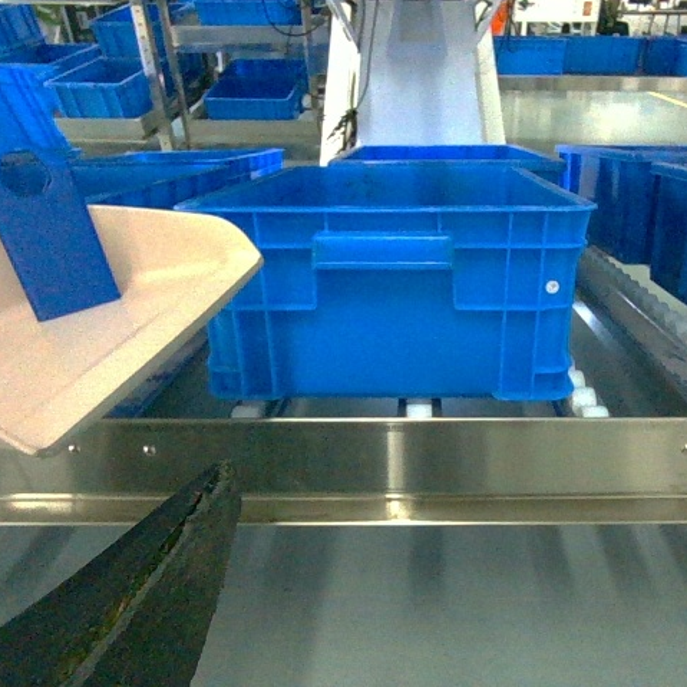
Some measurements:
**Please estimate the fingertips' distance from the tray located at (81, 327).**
30.9 cm.

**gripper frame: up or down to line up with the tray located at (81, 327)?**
Down.

